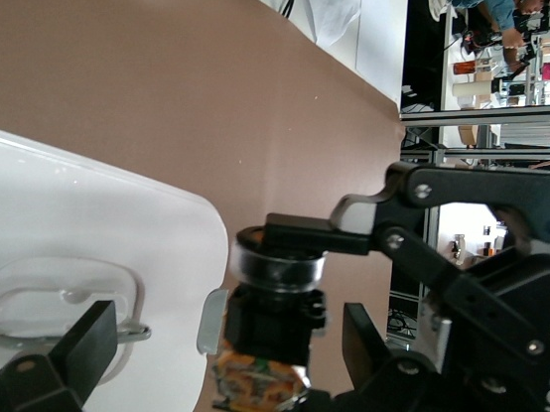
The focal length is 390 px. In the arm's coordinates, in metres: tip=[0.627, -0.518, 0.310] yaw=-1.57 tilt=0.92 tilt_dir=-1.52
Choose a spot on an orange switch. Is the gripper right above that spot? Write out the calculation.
Orange switch: at (270, 323)
Where the gripper would land: (52, 265)
Error right in the image ≈ 0.038 m
Error up in the image ≈ -0.015 m
Image right, in the arm's axes = (cos(yaw), sin(yaw)) = (cos(-1.57), sin(-1.57)) = (0.001, -1.000)
Image up, in the arm's axes = (-sin(yaw), cos(yaw)) = (1.000, 0.001)
Move = error right × image right + error up × image up = 0.038 × (0.001, -1.000) + (-0.015) × (1.000, 0.001) = (-0.015, -0.038) m
Target = tip + move = (0.627, -0.518) + (-0.015, -0.038) = (0.612, -0.556) m
Distance to move = √((-0.015)² + (-0.038)²) = 0.041 m
Lined up (within 0.02 m)? 0.041 ≥ 0.02, so no
